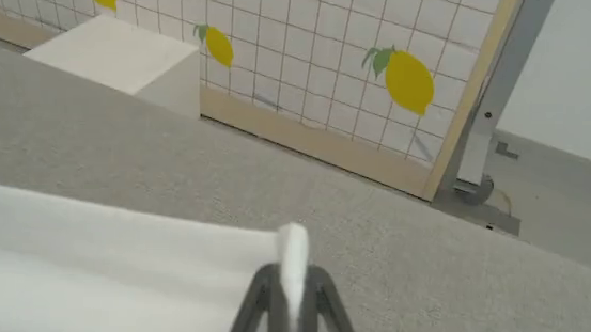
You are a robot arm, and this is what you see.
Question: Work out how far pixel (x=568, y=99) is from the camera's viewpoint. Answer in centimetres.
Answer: About 93.3 cm

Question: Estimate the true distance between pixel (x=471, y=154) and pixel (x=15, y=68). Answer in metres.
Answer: About 0.734 m

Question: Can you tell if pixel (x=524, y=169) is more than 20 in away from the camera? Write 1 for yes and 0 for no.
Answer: 1

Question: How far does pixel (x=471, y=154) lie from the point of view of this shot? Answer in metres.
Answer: About 0.932 m

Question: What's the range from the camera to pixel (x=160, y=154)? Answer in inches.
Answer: About 14.4 in

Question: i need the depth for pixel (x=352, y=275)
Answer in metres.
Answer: About 0.300 m

